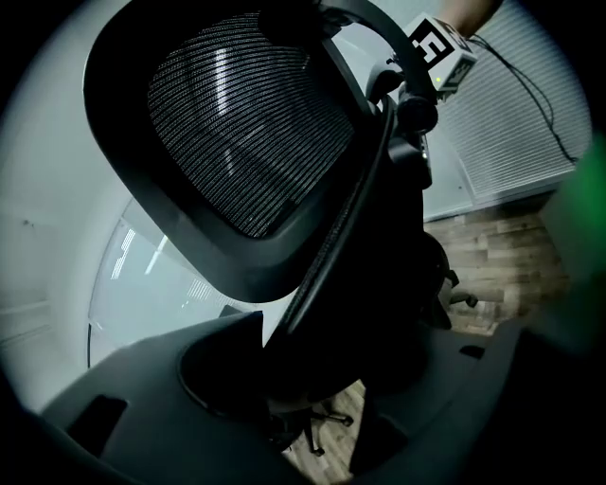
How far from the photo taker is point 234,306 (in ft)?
3.706

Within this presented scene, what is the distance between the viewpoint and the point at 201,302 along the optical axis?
1031 millimetres

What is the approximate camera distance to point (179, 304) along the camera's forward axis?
3.132 ft
